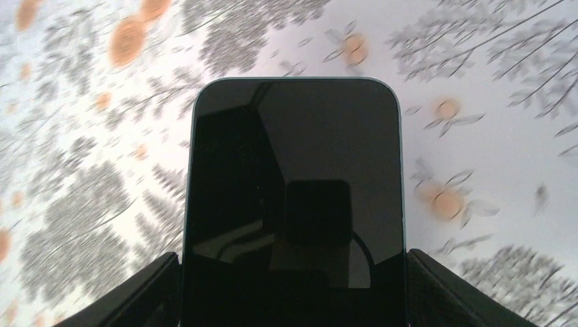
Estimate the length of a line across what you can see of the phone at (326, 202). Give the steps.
True size ≈ 7.0 cm
Edges: (187, 202), (402, 202)
Apparent size = 402 - 187 = 215 px
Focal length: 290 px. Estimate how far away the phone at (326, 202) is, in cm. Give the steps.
Depth = focal length × true size / apparent size = 290 × 7.0 / 215 = 9.4 cm
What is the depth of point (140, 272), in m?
0.077
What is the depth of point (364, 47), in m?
0.150
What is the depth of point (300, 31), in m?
0.167
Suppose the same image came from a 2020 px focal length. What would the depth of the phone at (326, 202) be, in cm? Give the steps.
Depth = focal length × true size / apparent size = 2020 × 7.0 / 215 = 65.8 cm
